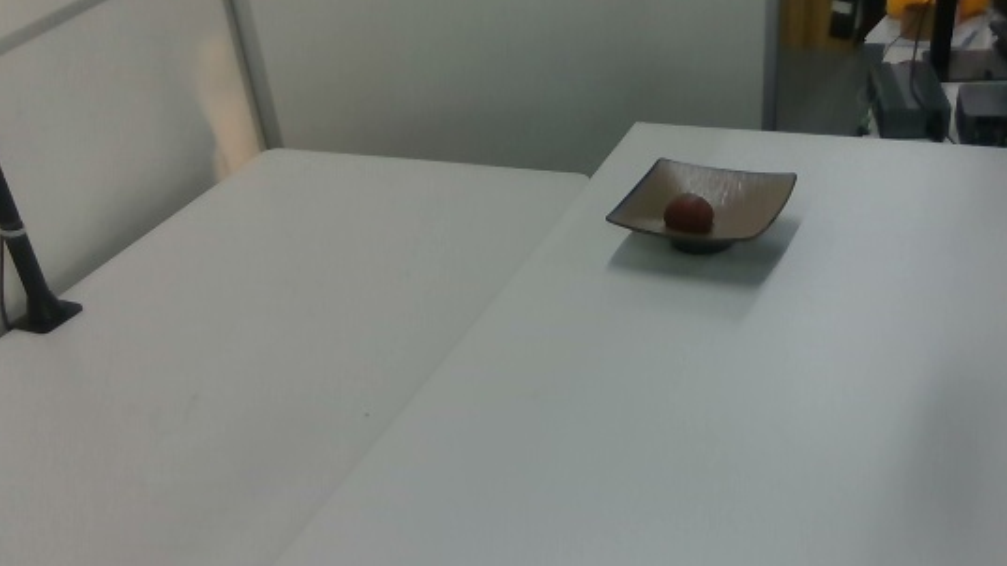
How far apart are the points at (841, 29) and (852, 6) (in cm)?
2.2
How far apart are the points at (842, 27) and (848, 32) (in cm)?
1.0
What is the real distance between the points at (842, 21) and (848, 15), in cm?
0.7
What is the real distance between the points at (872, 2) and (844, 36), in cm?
9.8
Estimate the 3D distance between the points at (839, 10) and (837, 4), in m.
0.005
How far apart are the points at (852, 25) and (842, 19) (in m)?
0.012
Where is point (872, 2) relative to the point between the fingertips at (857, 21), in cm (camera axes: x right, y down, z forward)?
2.1, -2.8, 2.6
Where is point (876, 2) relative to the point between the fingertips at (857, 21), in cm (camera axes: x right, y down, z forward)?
2.4, -2.7, 2.4
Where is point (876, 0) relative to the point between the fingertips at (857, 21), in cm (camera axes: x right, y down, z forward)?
2.4, -2.8, 2.3
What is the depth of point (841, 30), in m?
1.049
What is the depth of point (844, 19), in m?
1.041
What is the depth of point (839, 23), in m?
1.046
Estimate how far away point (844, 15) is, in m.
1.039
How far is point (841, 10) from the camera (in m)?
1.040
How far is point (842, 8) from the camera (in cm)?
104.1
